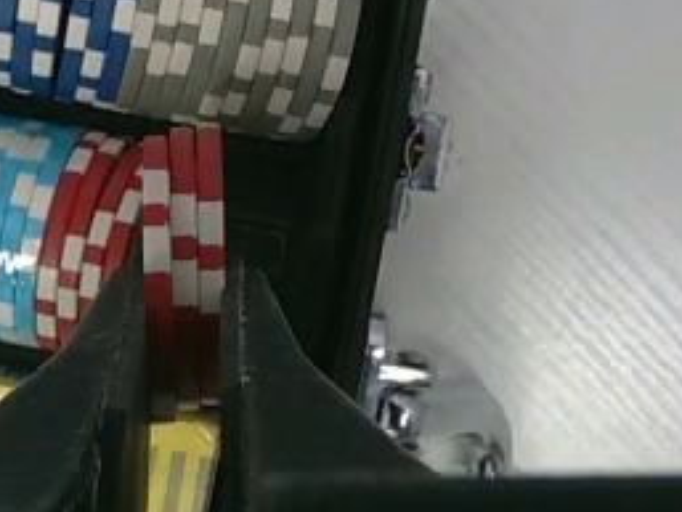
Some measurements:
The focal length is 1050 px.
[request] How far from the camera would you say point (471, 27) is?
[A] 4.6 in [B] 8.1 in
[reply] [B]
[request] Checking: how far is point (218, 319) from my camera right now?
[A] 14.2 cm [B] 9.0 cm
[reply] [A]
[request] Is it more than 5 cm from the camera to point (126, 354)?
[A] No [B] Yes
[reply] [B]
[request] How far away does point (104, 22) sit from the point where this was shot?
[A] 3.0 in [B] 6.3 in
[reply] [B]
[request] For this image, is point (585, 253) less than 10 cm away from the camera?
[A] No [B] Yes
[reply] [A]
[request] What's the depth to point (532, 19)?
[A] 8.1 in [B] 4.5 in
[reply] [A]
